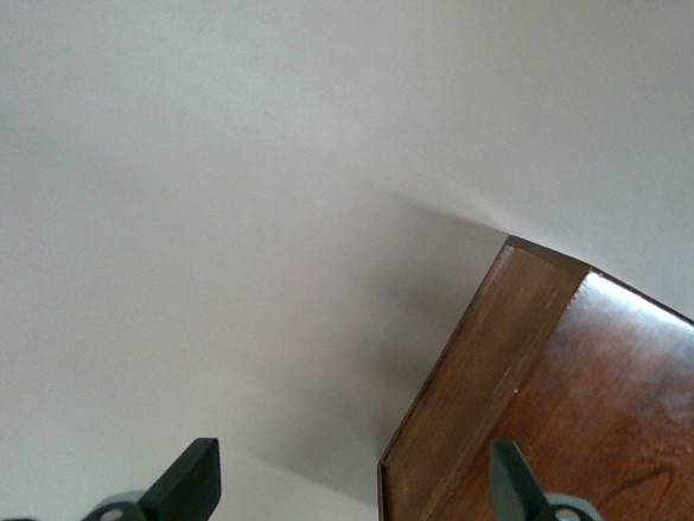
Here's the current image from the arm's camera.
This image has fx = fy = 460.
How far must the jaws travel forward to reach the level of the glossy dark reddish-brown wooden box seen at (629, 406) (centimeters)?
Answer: 20.7 centimeters.
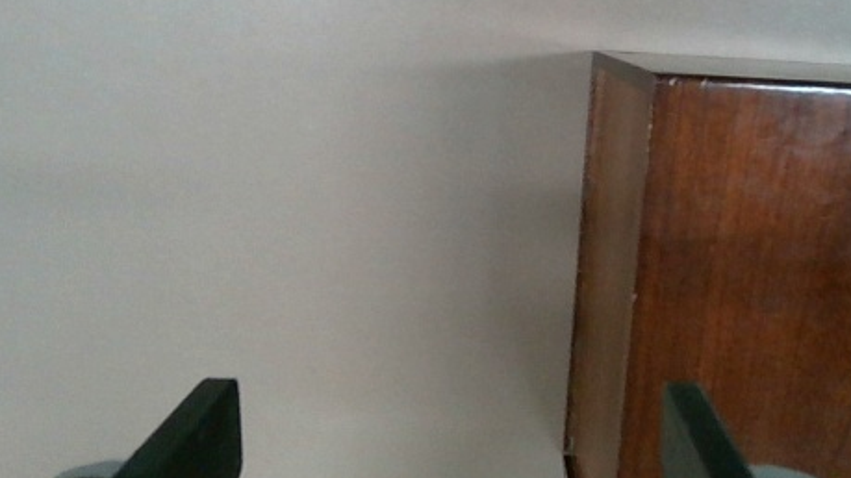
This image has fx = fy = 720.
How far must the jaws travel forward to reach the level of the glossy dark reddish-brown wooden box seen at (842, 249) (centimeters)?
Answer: 19.9 centimeters.
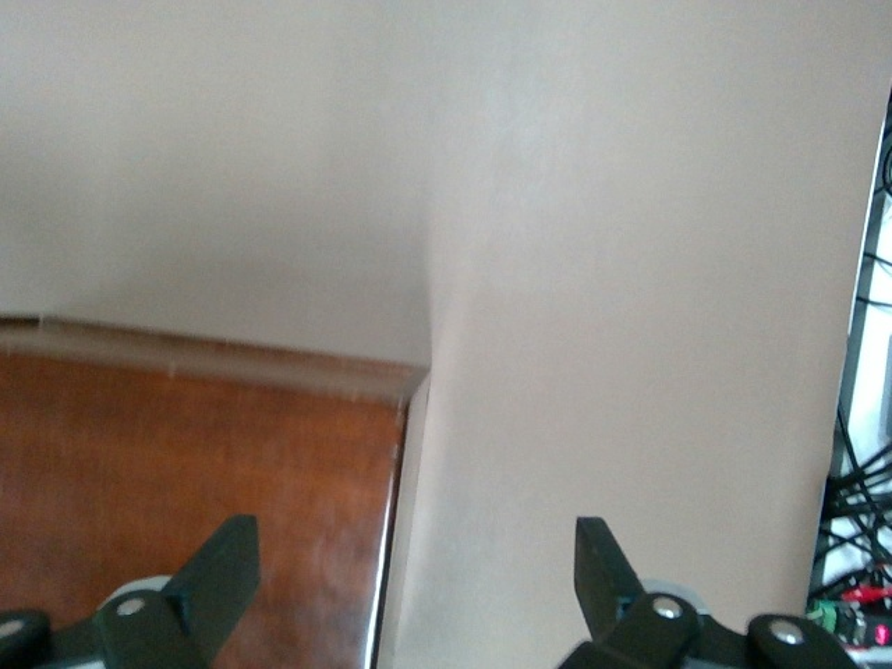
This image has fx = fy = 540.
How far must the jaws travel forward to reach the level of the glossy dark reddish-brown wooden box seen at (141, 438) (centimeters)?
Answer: 9.3 centimeters.
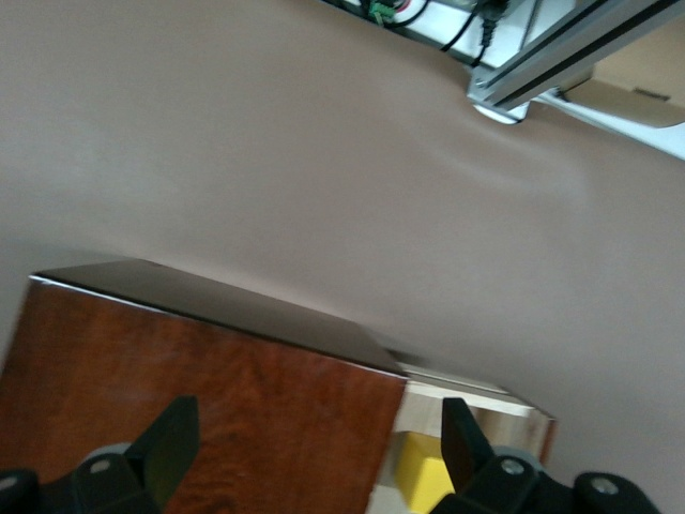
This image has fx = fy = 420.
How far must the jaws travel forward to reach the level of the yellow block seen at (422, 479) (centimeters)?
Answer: 16.9 centimeters.
